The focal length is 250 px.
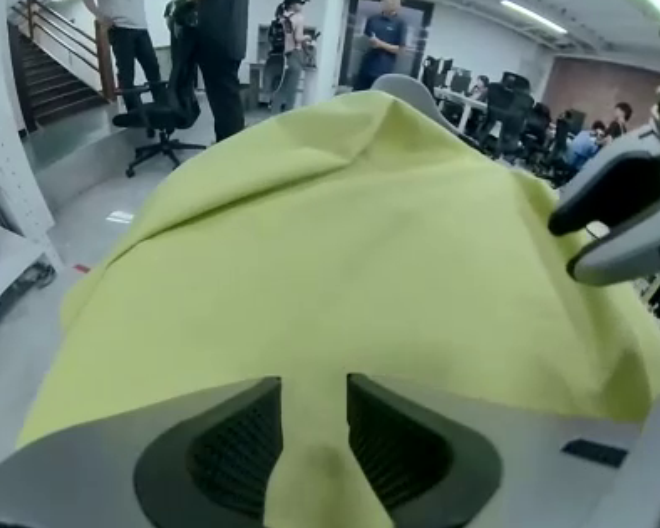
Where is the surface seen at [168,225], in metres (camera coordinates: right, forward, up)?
(-0.143, 0.197, 0.034)

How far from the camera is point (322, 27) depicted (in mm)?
2662

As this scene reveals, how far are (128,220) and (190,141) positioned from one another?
1.336 metres

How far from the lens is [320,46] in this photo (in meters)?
2.839

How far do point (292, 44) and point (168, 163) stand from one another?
1591 millimetres

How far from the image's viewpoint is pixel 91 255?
36.99 inches

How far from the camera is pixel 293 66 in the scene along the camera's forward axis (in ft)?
6.847

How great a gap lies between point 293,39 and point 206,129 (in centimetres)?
132.7

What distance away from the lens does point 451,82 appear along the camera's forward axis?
9.583ft

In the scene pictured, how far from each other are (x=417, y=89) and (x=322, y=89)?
11.081 feet

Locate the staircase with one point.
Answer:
[59, 71]

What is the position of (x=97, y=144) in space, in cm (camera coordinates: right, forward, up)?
(-167.2, 129.7, 86.5)

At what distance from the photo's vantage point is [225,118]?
1569 mm

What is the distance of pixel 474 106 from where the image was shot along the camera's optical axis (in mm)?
2448

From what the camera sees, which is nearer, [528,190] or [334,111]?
[334,111]

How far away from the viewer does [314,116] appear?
32.3cm
